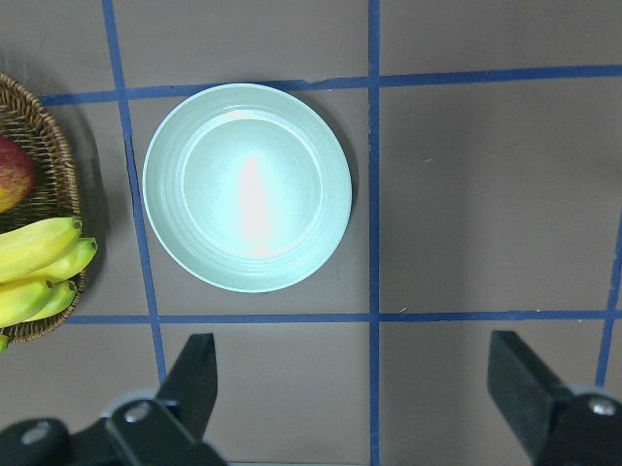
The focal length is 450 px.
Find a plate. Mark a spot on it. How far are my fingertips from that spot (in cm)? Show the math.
Where the fingertips would meet: pixel (351, 342), depth ~ 15.9 cm
Plate: pixel (247, 184), depth ~ 44.1 cm
Ahead = object depth - fingertip depth = 44.1 - 15.9 = 28.2 cm
Right of the fingertips ~ -8.1 cm
Down from the fingertips ~ -8.4 cm
Straight-line distance = sqrt(ahead**2 + right**2 + down**2) = sqrt(28.2**2 + (-8.1)**2 + (-8.4)**2) = 30.5 cm
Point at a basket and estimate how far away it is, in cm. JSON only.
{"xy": [26, 123], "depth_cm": 43.7}
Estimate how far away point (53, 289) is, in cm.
41.6
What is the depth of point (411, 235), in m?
0.45
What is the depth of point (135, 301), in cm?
48.9
